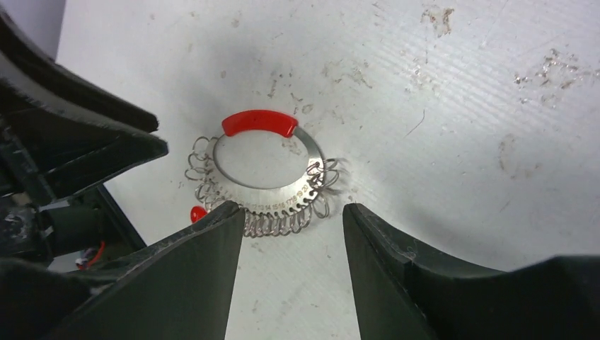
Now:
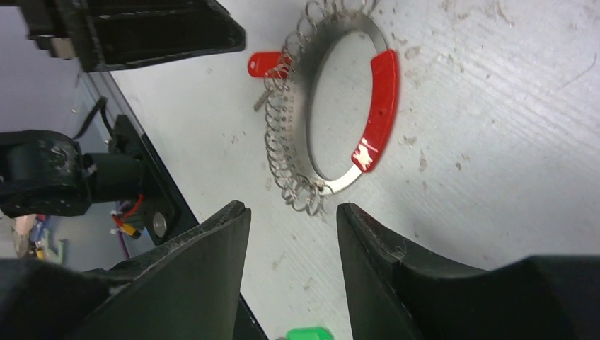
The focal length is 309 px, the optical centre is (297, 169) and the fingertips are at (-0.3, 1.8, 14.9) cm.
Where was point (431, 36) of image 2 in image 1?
[319, 96]
